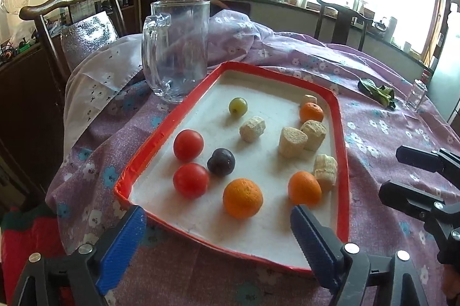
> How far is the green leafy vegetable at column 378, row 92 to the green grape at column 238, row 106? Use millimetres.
Looks like 399 millimetres.
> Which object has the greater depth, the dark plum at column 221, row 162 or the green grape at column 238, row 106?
It's the green grape.
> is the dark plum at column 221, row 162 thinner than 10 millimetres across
no
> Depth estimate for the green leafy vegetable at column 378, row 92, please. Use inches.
14.9 inches or so.
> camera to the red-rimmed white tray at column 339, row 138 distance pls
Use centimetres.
Estimated at 23.8 centimetres.
